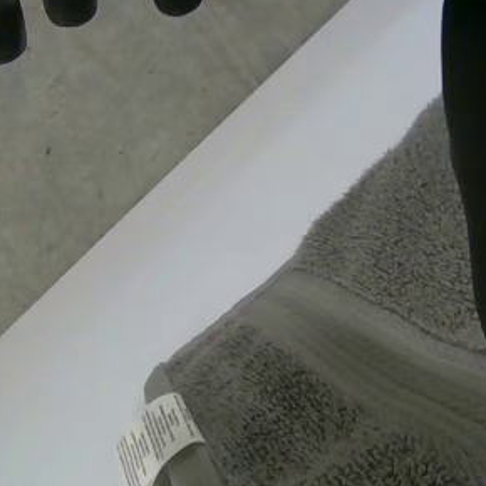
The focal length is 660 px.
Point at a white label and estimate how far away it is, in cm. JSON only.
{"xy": [168, 429], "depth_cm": 27.0}
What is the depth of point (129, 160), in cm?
68.0
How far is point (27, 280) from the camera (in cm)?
67.3
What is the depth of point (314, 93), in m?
0.565
